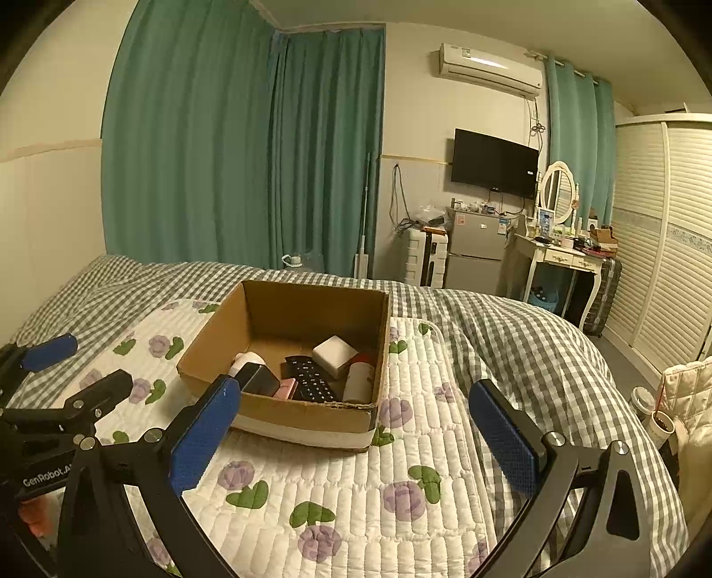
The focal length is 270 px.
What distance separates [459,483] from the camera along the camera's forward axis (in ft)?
0.732

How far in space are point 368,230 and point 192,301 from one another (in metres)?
1.870

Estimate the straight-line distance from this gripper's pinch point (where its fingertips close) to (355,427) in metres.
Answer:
0.149

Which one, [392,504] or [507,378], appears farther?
[507,378]

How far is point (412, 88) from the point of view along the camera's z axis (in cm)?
170.9

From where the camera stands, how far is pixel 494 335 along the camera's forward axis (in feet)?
1.308

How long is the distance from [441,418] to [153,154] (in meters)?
1.439

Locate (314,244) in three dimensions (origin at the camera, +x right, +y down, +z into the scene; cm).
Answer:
(-35.8, -46.2, 231.7)

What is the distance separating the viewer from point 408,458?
265 mm

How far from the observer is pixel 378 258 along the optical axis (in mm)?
2276

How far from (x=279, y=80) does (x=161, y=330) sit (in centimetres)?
239.6

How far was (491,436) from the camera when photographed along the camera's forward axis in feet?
0.269

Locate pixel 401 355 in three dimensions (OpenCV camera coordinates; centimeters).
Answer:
(7.1, 8.9, 42.0)

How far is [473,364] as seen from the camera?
369 mm

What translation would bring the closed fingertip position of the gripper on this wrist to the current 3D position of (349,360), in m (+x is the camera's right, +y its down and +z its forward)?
(-0.010, 0.051, 0.252)

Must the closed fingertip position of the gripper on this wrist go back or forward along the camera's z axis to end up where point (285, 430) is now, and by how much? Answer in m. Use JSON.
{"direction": "forward", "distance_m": 0.128}

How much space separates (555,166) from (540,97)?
2.287 ft

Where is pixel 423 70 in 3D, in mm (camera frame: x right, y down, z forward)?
(558, -1877, 1624)

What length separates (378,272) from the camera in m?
2.321

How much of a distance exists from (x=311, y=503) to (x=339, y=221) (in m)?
2.195

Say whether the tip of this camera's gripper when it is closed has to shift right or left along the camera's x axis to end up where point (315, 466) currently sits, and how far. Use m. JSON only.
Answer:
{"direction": "left", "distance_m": 0.048}

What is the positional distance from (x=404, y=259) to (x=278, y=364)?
5.338 ft

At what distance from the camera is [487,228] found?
168.0 centimetres

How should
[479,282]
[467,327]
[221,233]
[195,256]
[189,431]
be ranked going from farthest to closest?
[479,282] > [221,233] > [195,256] > [467,327] > [189,431]

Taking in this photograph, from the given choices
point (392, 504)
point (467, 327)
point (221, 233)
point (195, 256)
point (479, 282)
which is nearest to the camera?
point (392, 504)

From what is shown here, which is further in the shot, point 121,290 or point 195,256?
point 195,256

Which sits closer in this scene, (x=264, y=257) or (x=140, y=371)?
(x=140, y=371)
